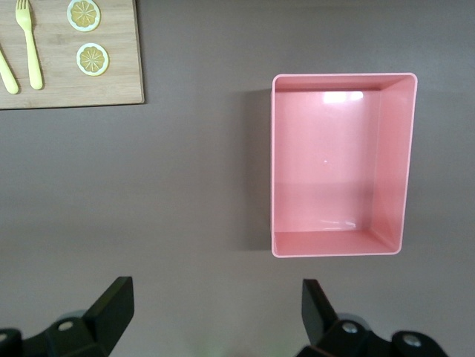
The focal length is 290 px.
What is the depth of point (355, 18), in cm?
54.5
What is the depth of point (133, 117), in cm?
57.7
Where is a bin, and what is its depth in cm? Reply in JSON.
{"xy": [338, 165], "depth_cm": 60.0}
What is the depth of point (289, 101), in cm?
57.4
